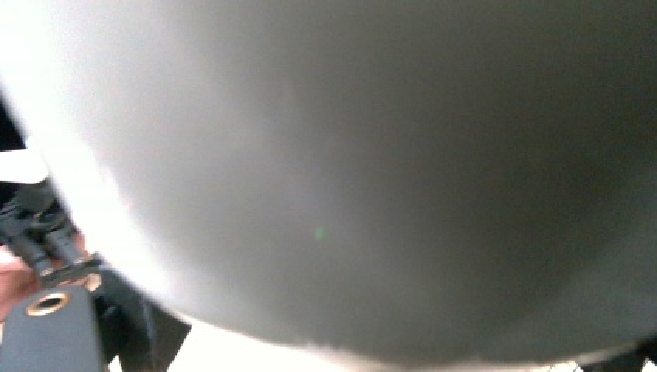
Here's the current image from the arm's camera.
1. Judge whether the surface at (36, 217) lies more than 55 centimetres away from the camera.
no
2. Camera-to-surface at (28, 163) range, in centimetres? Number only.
29.5
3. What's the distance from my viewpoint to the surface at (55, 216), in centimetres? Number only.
31.4
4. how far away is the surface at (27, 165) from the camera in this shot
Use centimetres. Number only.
29.4
